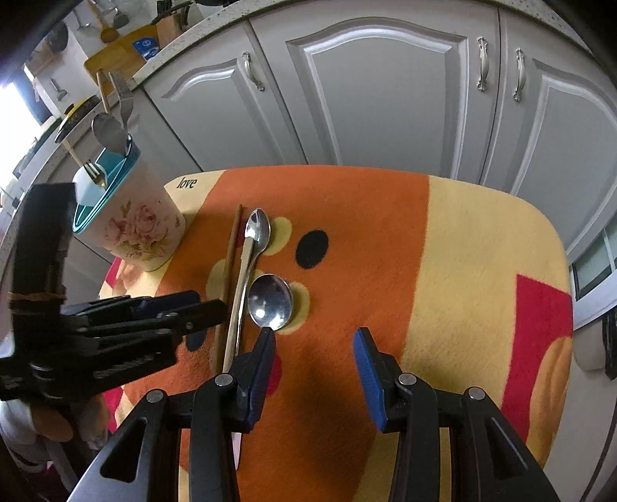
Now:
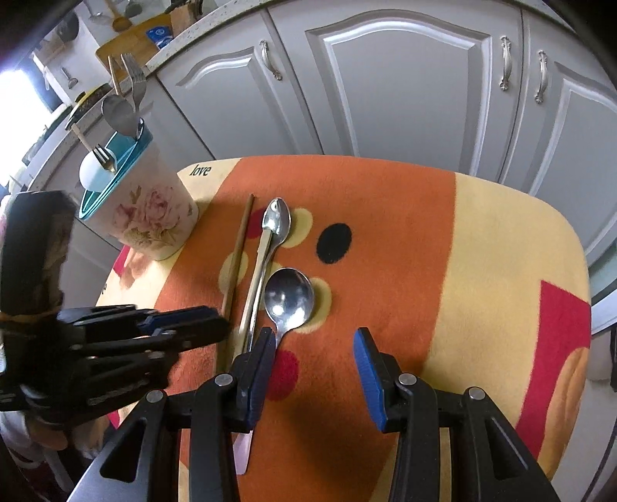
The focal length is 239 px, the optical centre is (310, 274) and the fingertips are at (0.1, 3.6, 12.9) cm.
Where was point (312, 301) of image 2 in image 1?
[292, 305]
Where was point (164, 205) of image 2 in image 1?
[153, 218]
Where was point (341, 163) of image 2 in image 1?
[320, 172]
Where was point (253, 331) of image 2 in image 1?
[239, 335]
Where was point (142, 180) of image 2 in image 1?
[132, 194]
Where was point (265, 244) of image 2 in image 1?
[248, 252]
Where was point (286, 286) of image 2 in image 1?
[267, 291]
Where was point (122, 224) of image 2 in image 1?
[114, 237]
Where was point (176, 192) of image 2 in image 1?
[164, 205]
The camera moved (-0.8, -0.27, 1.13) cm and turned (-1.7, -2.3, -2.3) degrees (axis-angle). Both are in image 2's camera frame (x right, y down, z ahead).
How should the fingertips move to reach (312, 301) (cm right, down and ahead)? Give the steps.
Match in image 1: (292, 305)
Lens distortion: small
Corrected for the turn = (292, 305) rotated by (1.7, 2.3, 2.3) degrees = (301, 297)
Shift in x = 301 - 312 = -11 px
Pixels from centre = 301 - 310 = -9 px
Depth = (focal length · move right - pixels from centre · move ahead) / shift = (239 · (-0.8) - (-9) · 1.13) / (-11) = (-191.2 - (-10.17)) / (-11) = -181.03 / (-11) = 16.5 cm
Right of the camera = (x - centre x) · depth / focal length = (312 - 310) · 16.5 / 239 = 0.1 cm
Down from the camera = (y - centre y) · depth / focal length = (301 - 274) · 16.5 / 239 = 1.9 cm
Offset = (right, down, depth) - fingertips = (0.1, 1.9, 16.5) - (0.1, 3.6, 12.9) = (0.0, -1.7, 3.6) cm
Between the fingers? no
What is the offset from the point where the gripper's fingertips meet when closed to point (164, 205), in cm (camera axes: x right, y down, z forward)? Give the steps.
Match in image 1: (153, 218)
Lens distortion: too large to triangulate
Estimated depth ≈ 20.3 cm
Right of the camera ≈ -14.9 cm
Down from the camera ≈ -7.0 cm
Offset = (right, down, depth) - fingertips = (-14.9, -7.0, 20.3) - (0.1, 3.6, 12.9) = (-15.0, -10.6, 7.4) cm
Between the fingers? no
